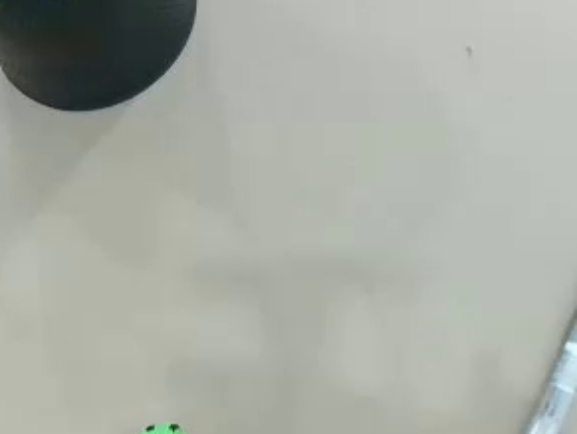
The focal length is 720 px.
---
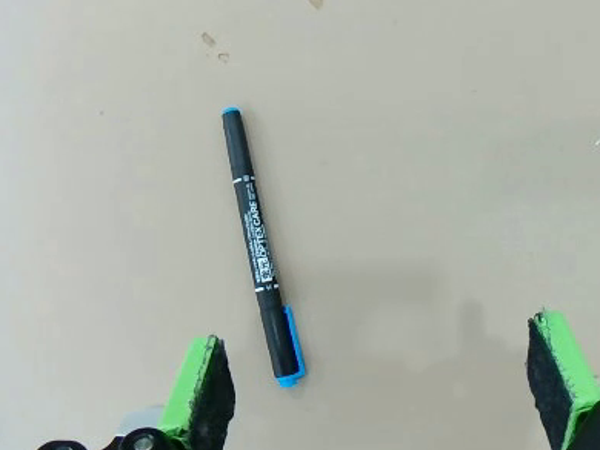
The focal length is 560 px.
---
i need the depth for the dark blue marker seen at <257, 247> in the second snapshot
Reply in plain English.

The camera is 10 in from the dark blue marker seen at <257, 247> in the second snapshot.

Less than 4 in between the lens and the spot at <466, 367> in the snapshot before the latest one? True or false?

False.

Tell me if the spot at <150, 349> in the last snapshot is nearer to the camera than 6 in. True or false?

False.

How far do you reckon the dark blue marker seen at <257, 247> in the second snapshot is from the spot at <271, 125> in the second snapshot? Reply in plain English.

Somewhere around 2 in.

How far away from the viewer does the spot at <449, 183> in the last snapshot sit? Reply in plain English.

Close to 9 in.

